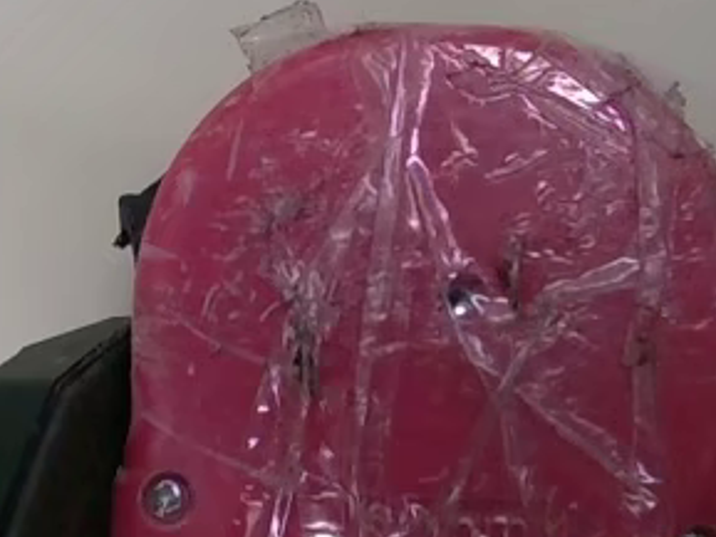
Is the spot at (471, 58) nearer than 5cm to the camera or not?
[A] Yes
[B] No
B

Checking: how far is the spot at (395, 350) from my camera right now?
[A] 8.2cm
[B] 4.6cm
A

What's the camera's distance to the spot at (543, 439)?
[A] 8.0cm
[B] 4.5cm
A

